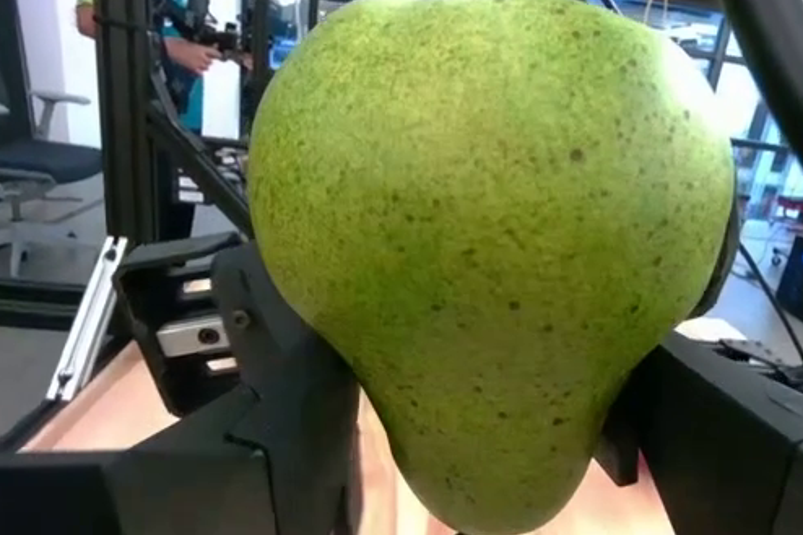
Could you tell me the width of the pear at [490, 228]? No need to be exact.
Answer:
71 mm
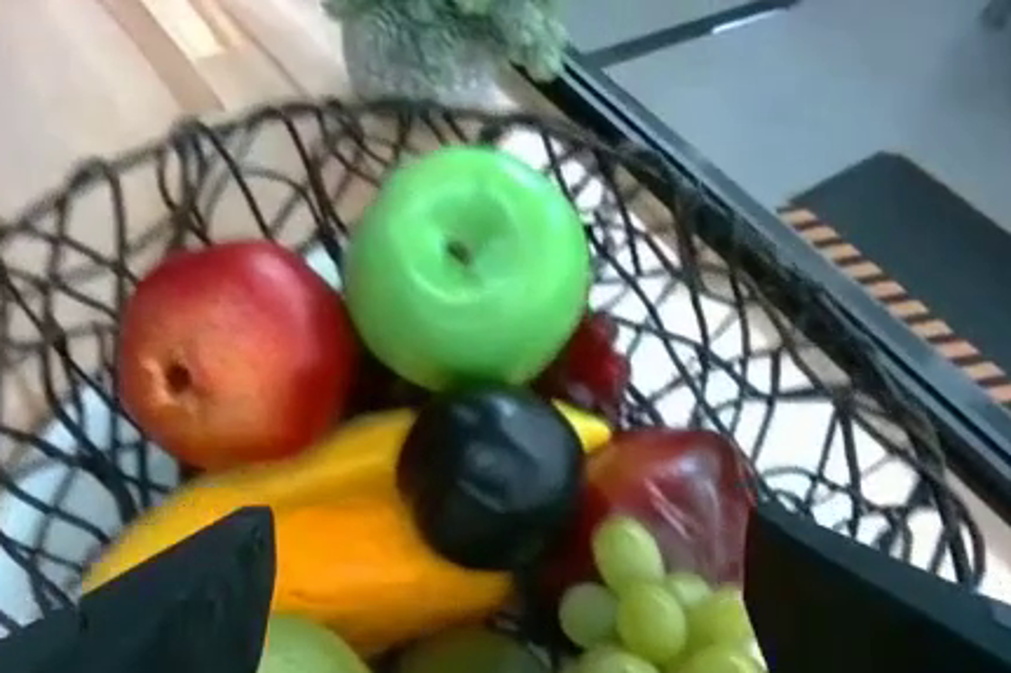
Could you tell me the width of the dark round fruit at [493, 477]? No need to be exact.
Answer:
54 mm
